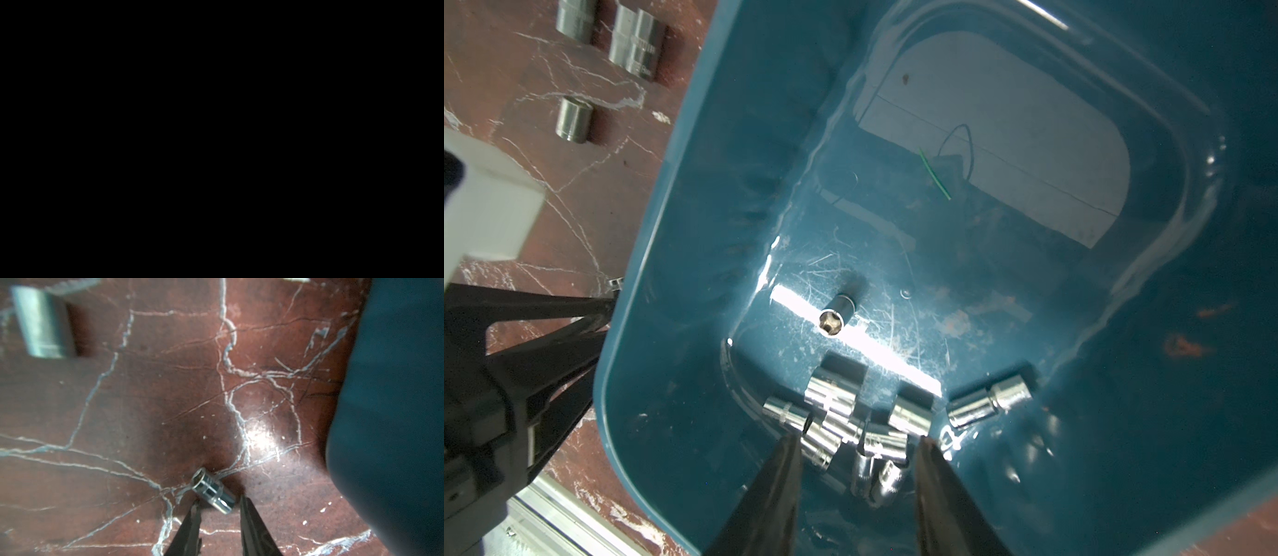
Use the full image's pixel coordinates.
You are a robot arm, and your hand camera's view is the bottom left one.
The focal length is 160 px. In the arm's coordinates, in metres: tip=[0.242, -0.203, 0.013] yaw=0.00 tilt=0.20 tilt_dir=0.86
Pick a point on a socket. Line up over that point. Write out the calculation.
Socket: at (212, 493)
Spot straight below the gripper: (221, 504)
Offset right in the picture ≈ -0.006 m
Offset up in the picture ≈ 0.013 m
Picture right, in the arm's axes = (cos(yaw), sin(yaw)) = (cos(0.00), sin(0.00)) = (1.000, 0.000)
Picture up, in the arm's axes = (-sin(yaw), cos(yaw)) = (0.000, 1.000)
Move = offset right * picture right + offset up * picture up = -0.006 * (1.000, 0.000) + 0.013 * (0.000, 1.000) = (-0.006, 0.013) m
New position = tip + move = (0.242, -0.203) + (-0.006, 0.013) = (0.236, -0.190) m
Length of the move = sqrt((-0.006)^2 + 0.013^2) = 0.014 m
Already lined up (within 0.02 m)? 0.014 < 0.02, so yes
